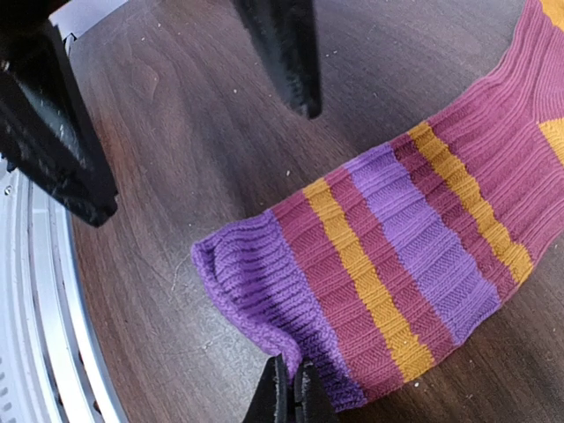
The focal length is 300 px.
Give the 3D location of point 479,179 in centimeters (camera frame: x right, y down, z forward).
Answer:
(8.1, -1.3, 10.7)

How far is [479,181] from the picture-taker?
0.349 ft

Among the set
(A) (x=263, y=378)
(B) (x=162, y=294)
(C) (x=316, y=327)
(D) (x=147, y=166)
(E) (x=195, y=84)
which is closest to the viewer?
(A) (x=263, y=378)

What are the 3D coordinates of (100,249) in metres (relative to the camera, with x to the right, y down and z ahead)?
(-0.102, 0.022, 0.141)

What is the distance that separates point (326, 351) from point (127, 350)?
0.298ft

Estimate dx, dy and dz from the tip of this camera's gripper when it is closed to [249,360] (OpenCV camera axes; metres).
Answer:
(-0.015, 0.002, 0.010)

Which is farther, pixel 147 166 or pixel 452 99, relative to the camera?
pixel 147 166

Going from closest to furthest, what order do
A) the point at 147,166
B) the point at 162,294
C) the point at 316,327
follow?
the point at 316,327 < the point at 162,294 < the point at 147,166

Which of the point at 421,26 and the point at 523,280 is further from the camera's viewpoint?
the point at 421,26

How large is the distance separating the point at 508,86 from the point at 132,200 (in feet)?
0.71

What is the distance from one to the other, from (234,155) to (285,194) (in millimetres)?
35

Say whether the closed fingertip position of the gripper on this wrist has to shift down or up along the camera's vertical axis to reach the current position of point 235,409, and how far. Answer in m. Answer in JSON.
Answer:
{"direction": "down", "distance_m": 0.021}

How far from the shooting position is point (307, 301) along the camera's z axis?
103 millimetres

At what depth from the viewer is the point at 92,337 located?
120 mm

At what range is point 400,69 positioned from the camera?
14.5 cm

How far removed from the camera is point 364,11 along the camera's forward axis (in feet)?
0.58

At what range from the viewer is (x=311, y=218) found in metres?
0.12

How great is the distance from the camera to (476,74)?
0.13 metres

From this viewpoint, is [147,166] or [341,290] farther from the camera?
[147,166]

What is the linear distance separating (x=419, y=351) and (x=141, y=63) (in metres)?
0.28

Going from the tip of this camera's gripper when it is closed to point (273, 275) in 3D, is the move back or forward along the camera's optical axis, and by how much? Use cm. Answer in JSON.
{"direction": "forward", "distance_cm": 1.8}

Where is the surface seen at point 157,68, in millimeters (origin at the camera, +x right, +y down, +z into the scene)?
(-102, -112, 204)

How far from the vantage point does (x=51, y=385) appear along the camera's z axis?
4.42 inches

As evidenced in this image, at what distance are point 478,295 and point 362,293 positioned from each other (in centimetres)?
4.4

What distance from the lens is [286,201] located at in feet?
0.41

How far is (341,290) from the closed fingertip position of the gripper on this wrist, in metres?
0.03

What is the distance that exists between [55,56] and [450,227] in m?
0.15
